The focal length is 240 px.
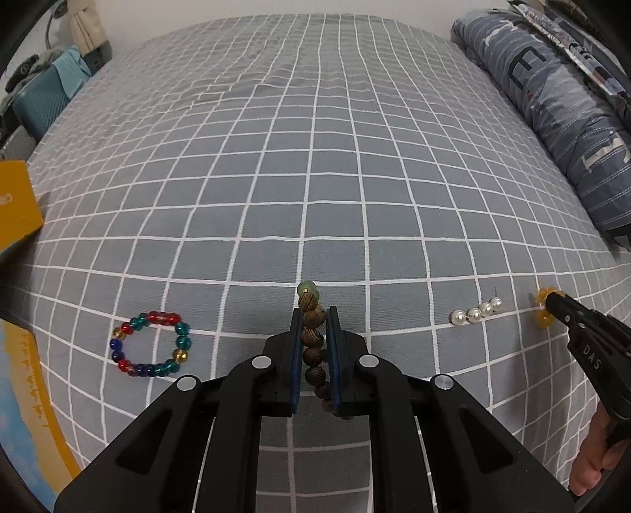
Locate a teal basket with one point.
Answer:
(36, 102)

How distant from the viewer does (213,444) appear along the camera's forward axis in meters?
0.04

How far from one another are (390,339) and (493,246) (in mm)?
145

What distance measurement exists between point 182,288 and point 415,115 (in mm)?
375

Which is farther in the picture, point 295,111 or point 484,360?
point 295,111

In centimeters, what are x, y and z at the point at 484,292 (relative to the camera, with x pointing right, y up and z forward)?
(14.1, -2.7, 16.4)

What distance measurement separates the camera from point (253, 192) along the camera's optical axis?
203 millimetres

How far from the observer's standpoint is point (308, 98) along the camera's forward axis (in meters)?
0.30

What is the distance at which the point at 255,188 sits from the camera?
0.20 meters

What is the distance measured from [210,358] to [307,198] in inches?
5.71

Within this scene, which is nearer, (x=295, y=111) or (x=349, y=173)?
(x=349, y=173)

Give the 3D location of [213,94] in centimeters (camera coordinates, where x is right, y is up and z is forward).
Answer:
(-16.3, 26.7, 30.3)

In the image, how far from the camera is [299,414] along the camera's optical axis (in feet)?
0.40

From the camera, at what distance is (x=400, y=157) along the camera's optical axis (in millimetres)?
239

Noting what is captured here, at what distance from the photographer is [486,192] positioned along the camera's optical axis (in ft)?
0.74

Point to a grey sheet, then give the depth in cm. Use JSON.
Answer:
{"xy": [315, 157], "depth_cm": 22.8}

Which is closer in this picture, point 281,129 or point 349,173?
point 349,173

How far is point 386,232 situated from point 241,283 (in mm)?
118

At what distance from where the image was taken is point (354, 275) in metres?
0.17
